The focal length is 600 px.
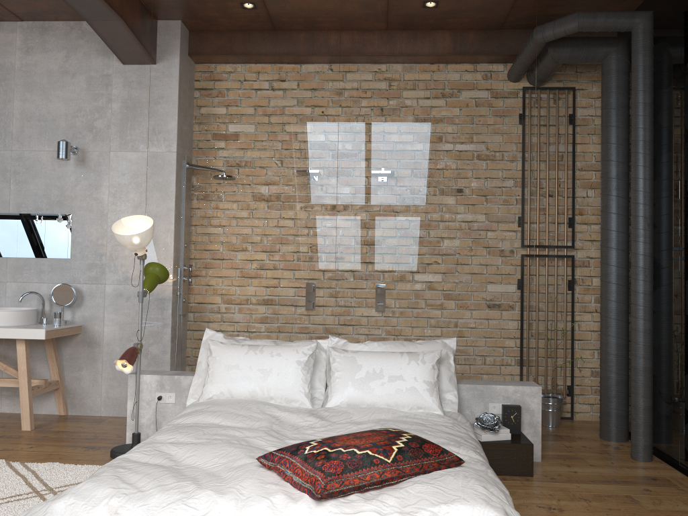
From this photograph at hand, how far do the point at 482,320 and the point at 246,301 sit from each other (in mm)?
1698

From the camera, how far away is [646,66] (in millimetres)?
4095

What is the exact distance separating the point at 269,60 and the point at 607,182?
2.74m

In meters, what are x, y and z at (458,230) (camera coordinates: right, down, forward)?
(0.82, -0.19, 4.25)

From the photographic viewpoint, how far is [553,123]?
17.1ft

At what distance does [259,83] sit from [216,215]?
40.0 inches

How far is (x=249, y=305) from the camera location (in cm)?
432

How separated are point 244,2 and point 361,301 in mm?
2366

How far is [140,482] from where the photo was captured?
2260 mm

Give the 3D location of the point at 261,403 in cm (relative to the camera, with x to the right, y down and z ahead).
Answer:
(-49, 86, 352)

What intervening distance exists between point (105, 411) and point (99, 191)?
186cm

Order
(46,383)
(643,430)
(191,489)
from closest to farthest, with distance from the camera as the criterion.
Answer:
(191,489)
(643,430)
(46,383)

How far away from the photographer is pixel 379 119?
4.31m

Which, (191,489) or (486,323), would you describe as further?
(486,323)

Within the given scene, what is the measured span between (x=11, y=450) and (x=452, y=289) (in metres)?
3.18

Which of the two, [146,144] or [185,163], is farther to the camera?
[146,144]

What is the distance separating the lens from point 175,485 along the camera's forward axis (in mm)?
2225

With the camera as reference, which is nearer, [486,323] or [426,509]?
[426,509]

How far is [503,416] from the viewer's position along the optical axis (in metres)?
3.90

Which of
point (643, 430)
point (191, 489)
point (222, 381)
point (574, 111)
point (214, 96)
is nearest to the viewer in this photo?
point (191, 489)

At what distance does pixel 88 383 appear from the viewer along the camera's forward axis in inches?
197

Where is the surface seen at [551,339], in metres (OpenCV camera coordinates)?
(1.79, 0.70, 5.13)

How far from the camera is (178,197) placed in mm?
4374
